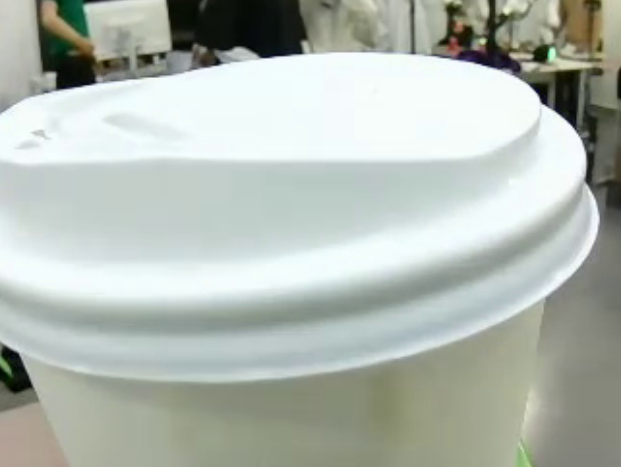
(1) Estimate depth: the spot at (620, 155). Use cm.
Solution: 462.6 cm
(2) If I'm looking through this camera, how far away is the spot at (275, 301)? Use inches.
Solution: 2.5 in
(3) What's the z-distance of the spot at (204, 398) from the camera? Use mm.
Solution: 70 mm
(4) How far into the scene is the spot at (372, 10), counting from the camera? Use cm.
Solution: 330.7 cm
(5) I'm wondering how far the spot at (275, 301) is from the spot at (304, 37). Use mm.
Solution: 3183 mm
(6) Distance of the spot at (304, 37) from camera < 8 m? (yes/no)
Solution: yes
